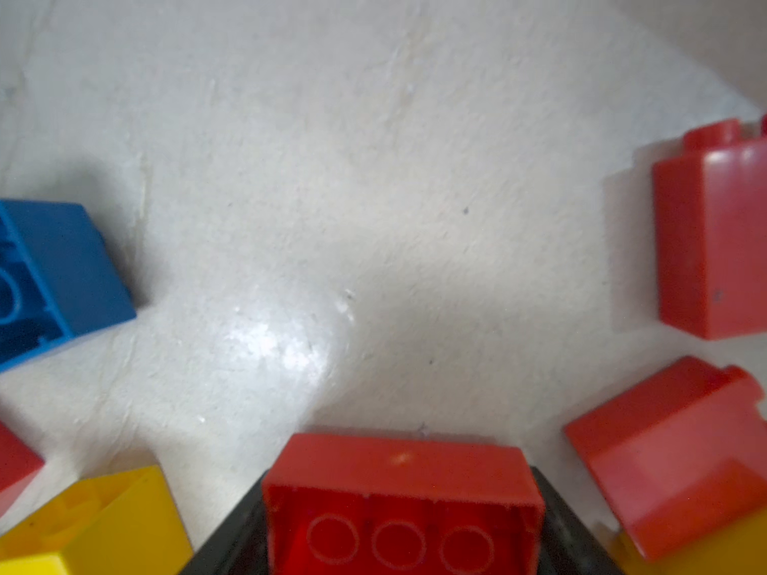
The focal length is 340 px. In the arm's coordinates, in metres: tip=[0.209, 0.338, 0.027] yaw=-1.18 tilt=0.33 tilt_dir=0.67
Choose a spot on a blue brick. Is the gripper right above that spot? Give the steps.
Blue brick: pixel (22, 286)
Spot straight below the gripper: (399, 468)
Gap right in the image ≈ -0.090 m
Gap up in the image ≈ 0.054 m
Image right, in the arm's axes = (cos(yaw), sin(yaw)) = (cos(-1.18), sin(-1.18)) = (0.381, -0.925)
Image up, in the arm's axes = (-sin(yaw), cos(yaw)) = (0.925, 0.381)
Move = gap right × image right + gap up × image up = -0.090 × (0.381, -0.925) + 0.054 × (0.925, 0.381) = (0.016, 0.104) m
Target = tip + move = (0.209, 0.338) + (0.016, 0.104) = (0.225, 0.442) m
Distance to move = √(0.016² + 0.104²) = 0.105 m
Lined up (within 0.02 m)? 0.105 ≥ 0.02, so no
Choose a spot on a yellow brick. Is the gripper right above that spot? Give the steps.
Yellow brick: pixel (100, 547)
Spot straight below the gripper: (399, 468)
Gap right in the image ≈ -0.078 m
Gap up in the image ≈ -0.011 m
Image right, in the arm's axes = (cos(yaw), sin(yaw)) = (cos(-1.18), sin(-1.18)) = (0.381, -0.925)
Image up, in the arm's axes = (-sin(yaw), cos(yaw)) = (0.925, 0.381)
Move = gap right × image right + gap up × image up = -0.078 × (0.381, -0.925) + (-0.011) × (0.925, 0.381) = (-0.040, 0.068) m
Target = tip + move = (0.209, 0.338) + (-0.040, 0.068) = (0.169, 0.406) m
Distance to move = √((-0.040)² + 0.068²) = 0.079 m
Lined up (within 0.02 m)? 0.079 ≥ 0.02, so no
